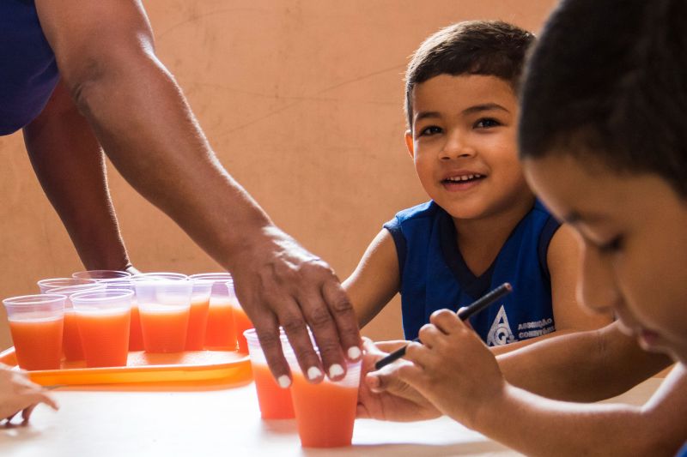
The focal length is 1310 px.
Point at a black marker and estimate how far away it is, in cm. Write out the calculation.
Pixel: (460, 315)
Opposite edges: (374, 368), (510, 285)
Apparent size = sqrt((510 - 374)**2 + (368 - 285)**2) = 159 px
True size ~ 13.4 cm
Depth = focal length * true size / apparent size = 1310 * 13.4 / 159 = 110.4 cm
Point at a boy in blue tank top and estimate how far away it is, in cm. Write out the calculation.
Pixel: (471, 201)
Opposite edges: (458, 24), (483, 340)
Apparent size = sqrt((483 - 458)**2 + (340 - 24)**2) = 317 px
True size ~ 36.9 cm
Depth = focal length * true size / apparent size = 1310 * 36.9 / 317 = 152.5 cm
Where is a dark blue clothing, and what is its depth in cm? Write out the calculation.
Pixel: (461, 287)
Opposite edges: (398, 253), (550, 294)
Apparent size = sqrt((550 - 398)**2 + (294 - 253)**2) = 157 px
True size ~ 18.4 cm
Depth = focal length * true size / apparent size = 1310 * 18.4 / 157 = 153.5 cm
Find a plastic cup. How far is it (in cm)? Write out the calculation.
Pixel: (325, 405)
Opposite edges: (289, 345), (332, 447)
Apparent size = sqrt((332 - 289)**2 + (447 - 345)**2) = 111 px
True size ~ 9.5 cm
Depth = focal length * true size / apparent size = 1310 * 9.5 / 111 = 112.1 cm
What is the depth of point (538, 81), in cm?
91.3
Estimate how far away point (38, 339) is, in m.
1.34
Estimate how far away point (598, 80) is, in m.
0.89
